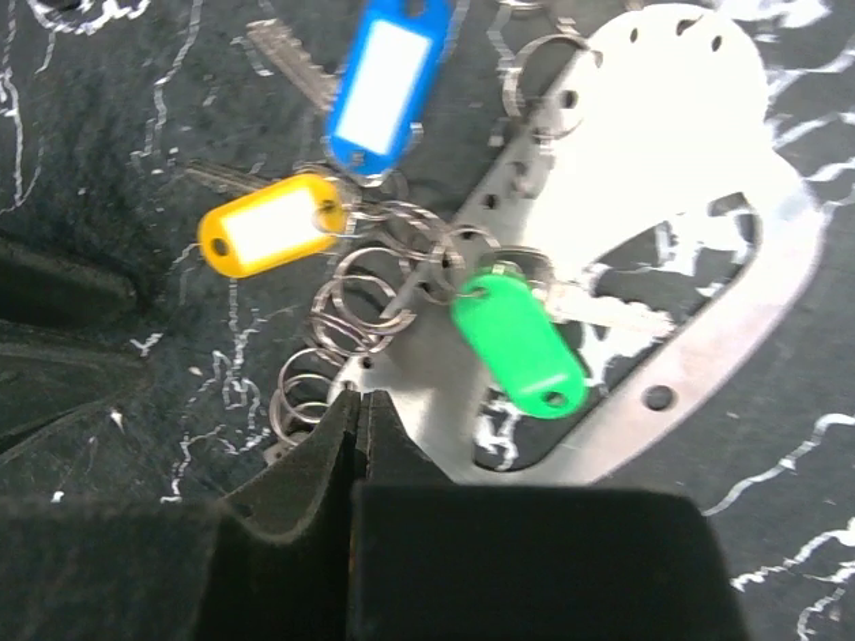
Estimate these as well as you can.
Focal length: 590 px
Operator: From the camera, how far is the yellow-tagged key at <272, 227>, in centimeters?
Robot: 17.0 cm
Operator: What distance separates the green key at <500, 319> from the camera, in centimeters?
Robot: 15.8 cm
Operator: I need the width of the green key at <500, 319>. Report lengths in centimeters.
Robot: 2.1 cm
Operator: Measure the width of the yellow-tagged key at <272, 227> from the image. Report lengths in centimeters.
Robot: 2.2 cm
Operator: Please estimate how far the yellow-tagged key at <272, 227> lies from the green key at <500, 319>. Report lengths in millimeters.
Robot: 70 mm
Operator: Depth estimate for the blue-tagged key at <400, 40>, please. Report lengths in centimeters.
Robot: 14.5 cm
